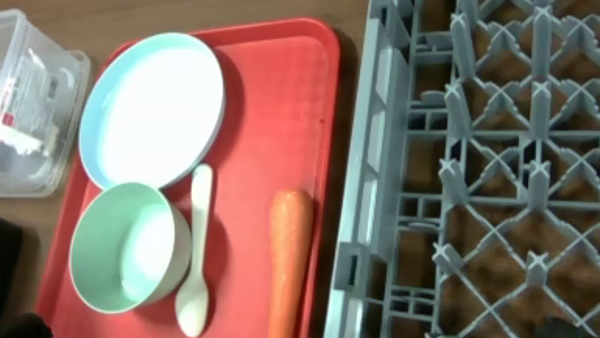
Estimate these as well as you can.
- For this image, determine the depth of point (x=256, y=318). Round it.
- 43 cm
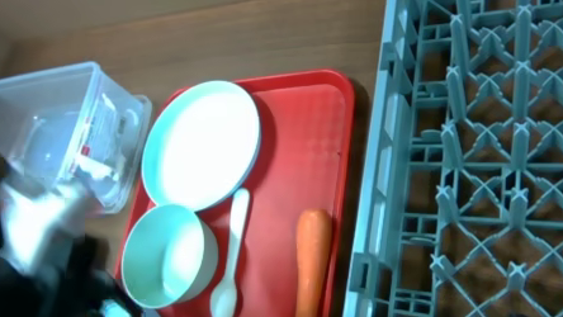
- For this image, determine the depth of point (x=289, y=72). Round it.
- 54 cm
